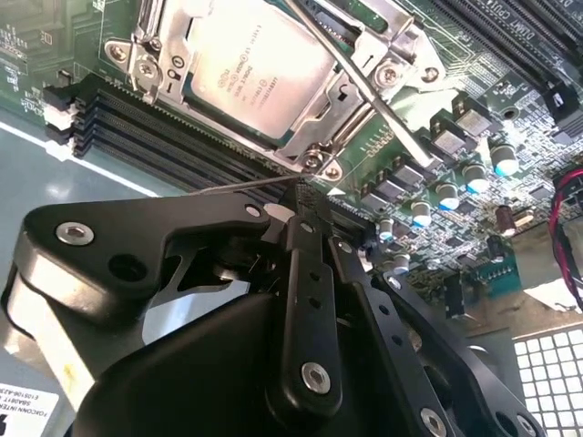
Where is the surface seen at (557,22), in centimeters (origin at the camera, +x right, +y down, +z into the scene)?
(7.2, -5.3, 9.7)

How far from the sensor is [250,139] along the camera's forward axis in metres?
0.146

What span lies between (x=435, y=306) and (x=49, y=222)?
20.8 cm

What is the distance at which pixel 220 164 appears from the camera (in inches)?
6.49

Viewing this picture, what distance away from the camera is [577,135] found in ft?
0.334

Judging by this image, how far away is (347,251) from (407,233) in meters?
0.069

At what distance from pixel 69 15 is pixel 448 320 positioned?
214 mm

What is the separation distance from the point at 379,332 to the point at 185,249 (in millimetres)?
52

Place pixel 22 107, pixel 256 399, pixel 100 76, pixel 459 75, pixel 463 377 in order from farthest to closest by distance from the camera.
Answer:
pixel 22 107, pixel 100 76, pixel 459 75, pixel 463 377, pixel 256 399

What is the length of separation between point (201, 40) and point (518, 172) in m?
0.126

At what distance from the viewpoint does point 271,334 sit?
7.6 centimetres

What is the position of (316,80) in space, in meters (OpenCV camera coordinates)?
(0.008, -0.045, 0.117)

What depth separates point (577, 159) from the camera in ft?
0.428

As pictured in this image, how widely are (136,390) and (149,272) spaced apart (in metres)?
0.024

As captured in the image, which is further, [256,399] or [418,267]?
[418,267]

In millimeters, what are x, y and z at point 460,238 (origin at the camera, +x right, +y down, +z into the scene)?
(84, 10, 177)

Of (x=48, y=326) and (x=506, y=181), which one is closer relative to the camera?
(x=48, y=326)

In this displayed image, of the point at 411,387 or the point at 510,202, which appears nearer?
the point at 411,387

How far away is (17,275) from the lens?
0.222ft

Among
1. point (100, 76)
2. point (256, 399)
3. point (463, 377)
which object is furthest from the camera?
point (100, 76)

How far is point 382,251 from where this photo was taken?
6.89 inches

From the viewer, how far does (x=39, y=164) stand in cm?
16.1

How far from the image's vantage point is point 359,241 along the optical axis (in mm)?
178
